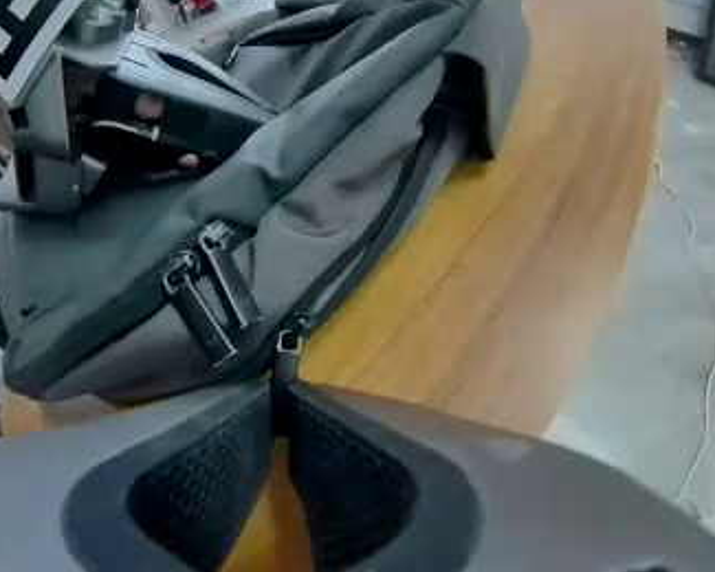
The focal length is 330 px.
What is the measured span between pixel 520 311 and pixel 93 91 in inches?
8.60

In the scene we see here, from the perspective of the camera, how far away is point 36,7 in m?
0.060

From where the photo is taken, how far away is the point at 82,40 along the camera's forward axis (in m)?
0.089

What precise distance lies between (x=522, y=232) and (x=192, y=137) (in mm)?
180

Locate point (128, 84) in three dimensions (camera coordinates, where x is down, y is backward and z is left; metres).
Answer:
(-0.092, -0.112, 0.104)

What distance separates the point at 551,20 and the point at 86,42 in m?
0.422

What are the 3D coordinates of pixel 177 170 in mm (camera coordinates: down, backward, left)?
(-70, -176, 110)

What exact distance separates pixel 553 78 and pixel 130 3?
300 mm

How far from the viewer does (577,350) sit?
0.130 metres

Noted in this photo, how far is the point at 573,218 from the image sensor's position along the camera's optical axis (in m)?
0.160

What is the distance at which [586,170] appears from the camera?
0.172 m

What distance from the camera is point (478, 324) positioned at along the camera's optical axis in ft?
0.485

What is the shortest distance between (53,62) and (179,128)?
70mm

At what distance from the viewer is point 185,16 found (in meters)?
4.212

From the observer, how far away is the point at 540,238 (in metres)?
0.160

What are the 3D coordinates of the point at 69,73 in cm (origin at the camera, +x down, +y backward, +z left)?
(-8.8, -8.8, 11.9)

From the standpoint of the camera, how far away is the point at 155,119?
13.1 centimetres
